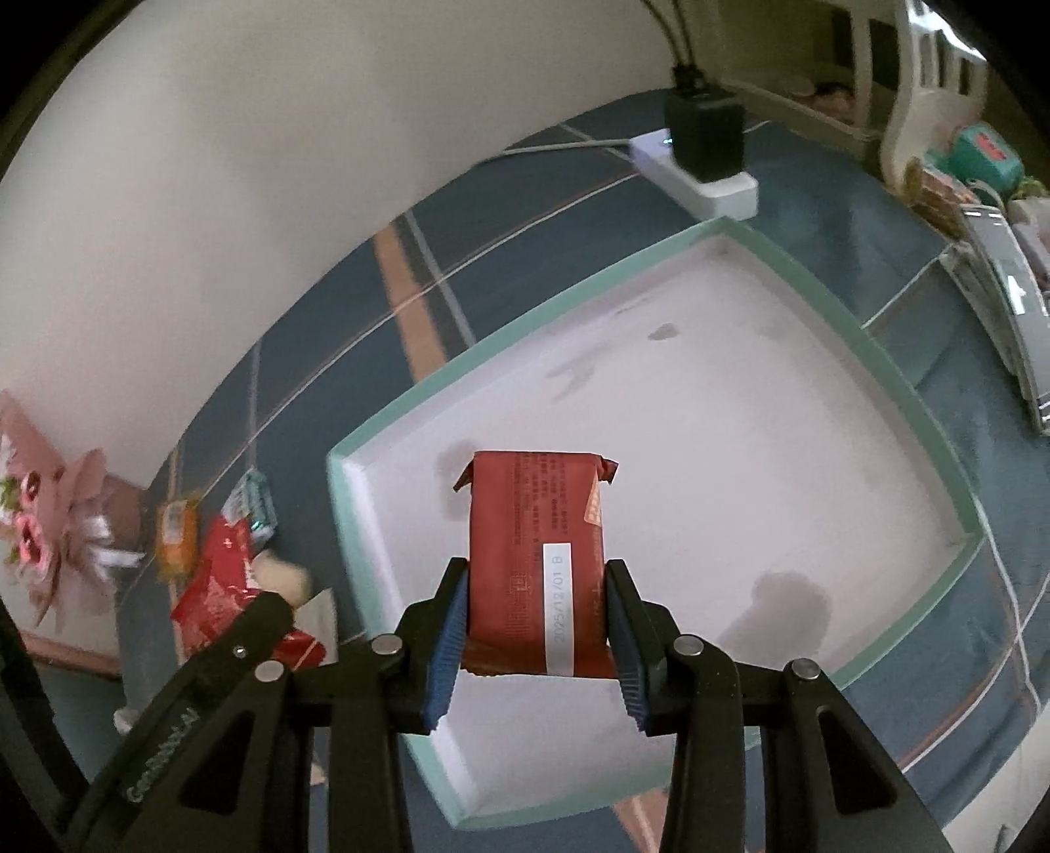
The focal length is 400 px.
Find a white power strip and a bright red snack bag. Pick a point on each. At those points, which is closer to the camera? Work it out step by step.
White power strip: pixel (730, 197), depth ~ 20.4 cm
Bright red snack bag: pixel (537, 558), depth ~ 10.5 cm
Comparison: 10.5 < 20.4
Answer: bright red snack bag
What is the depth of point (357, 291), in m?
0.34
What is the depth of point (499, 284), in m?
0.27
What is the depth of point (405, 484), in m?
0.24
